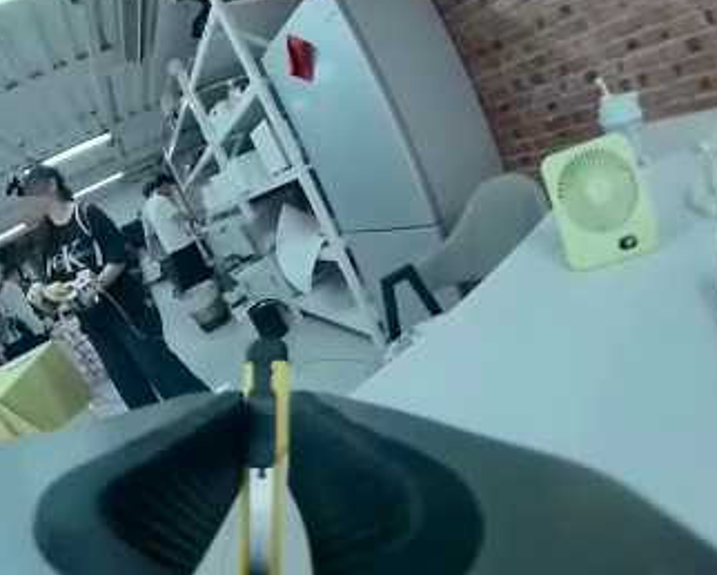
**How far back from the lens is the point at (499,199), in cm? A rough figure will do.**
Estimated at 85 cm.

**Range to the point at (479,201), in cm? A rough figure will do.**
Its depth is about 91 cm.

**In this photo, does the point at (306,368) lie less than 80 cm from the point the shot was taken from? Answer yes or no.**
No.

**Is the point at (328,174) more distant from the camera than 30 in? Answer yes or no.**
Yes.

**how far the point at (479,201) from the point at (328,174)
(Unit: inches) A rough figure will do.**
Looks like 26 in.

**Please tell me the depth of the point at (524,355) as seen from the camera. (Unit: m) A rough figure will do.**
The depth is 0.39 m.

